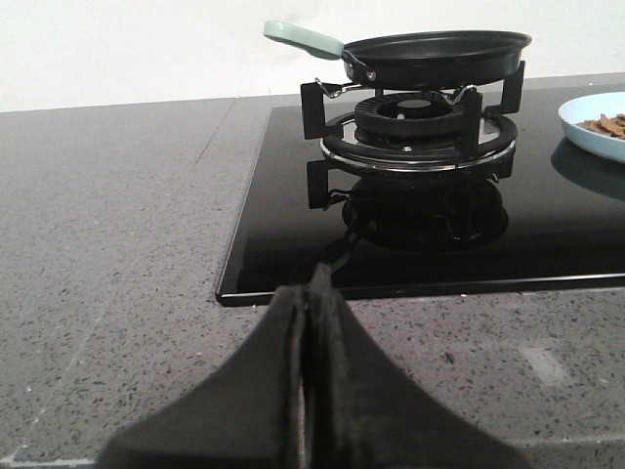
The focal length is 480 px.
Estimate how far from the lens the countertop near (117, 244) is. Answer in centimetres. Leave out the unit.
31.8
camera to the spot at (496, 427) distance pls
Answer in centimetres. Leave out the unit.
17.3
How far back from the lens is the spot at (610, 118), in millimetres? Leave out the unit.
426
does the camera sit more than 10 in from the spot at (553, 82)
yep
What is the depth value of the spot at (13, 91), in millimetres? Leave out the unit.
698
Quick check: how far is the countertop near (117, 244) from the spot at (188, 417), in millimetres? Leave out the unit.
280
